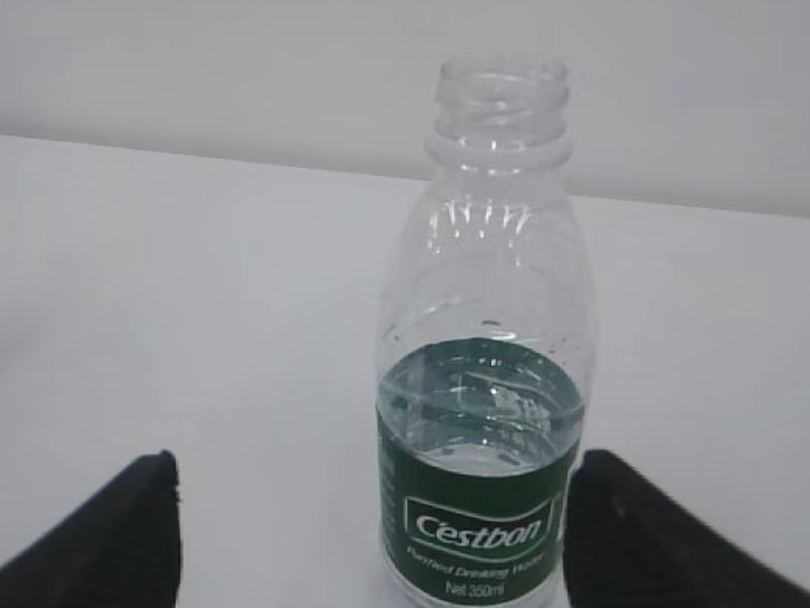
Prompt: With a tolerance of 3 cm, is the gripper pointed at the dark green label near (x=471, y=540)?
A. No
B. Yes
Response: A

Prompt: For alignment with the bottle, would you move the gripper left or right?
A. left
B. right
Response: B

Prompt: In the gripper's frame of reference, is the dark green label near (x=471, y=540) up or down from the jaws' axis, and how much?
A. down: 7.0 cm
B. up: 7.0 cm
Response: A

